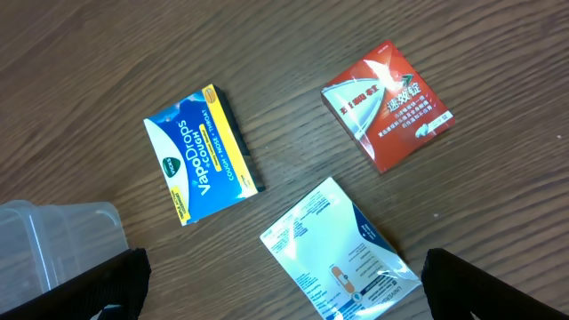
Please tell me the depth of the red box as seen from the camera. Measure in inches. Answer: 9.2 in
Find the true width of the red box. Measure in inches. Answer: 2.8 in
